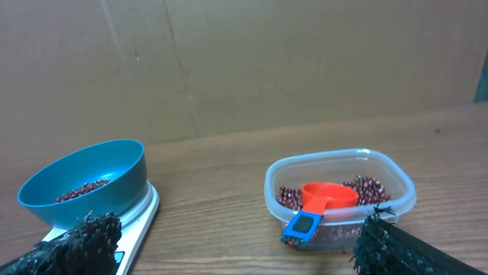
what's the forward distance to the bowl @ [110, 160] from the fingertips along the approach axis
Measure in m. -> 0.310
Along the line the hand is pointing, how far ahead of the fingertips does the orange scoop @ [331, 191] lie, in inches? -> 7.2
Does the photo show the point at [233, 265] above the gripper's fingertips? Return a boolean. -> False
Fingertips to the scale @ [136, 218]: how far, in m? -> 0.321
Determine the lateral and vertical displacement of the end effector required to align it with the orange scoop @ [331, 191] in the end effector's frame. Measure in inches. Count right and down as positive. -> (4.4, 4.7)
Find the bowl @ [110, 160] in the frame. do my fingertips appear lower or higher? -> Lower
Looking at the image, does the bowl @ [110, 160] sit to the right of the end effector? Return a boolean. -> False
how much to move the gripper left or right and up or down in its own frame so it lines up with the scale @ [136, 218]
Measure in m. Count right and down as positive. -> (-0.157, 0.188)
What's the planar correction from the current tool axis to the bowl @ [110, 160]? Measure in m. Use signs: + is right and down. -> (-0.237, 0.152)
